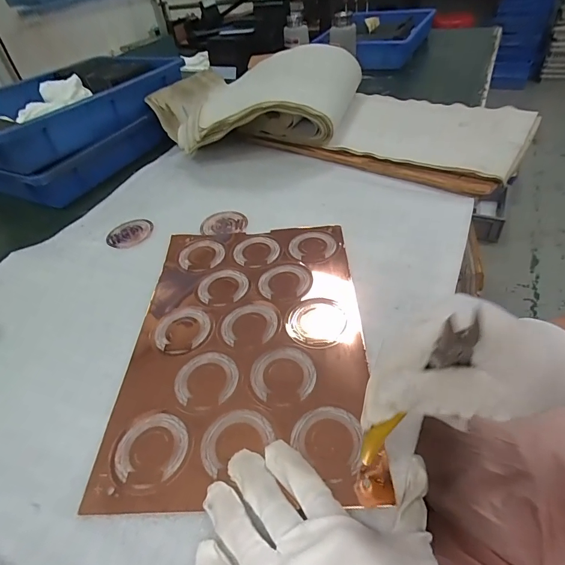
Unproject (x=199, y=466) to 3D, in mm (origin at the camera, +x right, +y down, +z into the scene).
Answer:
(-59, 130, 263)

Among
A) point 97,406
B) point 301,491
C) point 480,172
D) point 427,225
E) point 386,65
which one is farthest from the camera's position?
point 386,65

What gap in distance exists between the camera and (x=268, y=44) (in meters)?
0.849

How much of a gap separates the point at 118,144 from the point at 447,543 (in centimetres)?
70.1

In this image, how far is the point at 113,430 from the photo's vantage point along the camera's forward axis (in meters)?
0.287

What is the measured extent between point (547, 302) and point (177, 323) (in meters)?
1.327

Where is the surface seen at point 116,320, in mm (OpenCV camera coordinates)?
(-165, 37, 369)

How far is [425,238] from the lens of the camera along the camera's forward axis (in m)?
0.409

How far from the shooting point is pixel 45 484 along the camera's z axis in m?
0.264

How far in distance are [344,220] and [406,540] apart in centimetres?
33.0

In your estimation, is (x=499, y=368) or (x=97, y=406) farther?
(x=97, y=406)

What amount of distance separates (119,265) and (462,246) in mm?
385

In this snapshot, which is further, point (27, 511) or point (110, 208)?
point (110, 208)

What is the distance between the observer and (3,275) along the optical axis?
0.416 metres

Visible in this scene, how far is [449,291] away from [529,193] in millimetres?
1617

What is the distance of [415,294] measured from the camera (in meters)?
0.363

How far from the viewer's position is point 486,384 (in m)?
0.181

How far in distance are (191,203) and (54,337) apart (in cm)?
25.2

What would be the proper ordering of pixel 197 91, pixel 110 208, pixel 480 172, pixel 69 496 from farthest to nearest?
pixel 197 91, pixel 110 208, pixel 480 172, pixel 69 496

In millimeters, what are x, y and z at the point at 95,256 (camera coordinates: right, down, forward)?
(-227, -32, 450)

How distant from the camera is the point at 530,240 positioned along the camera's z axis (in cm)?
145.9

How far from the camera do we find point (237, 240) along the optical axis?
0.447 m

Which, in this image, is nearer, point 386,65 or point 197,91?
point 197,91
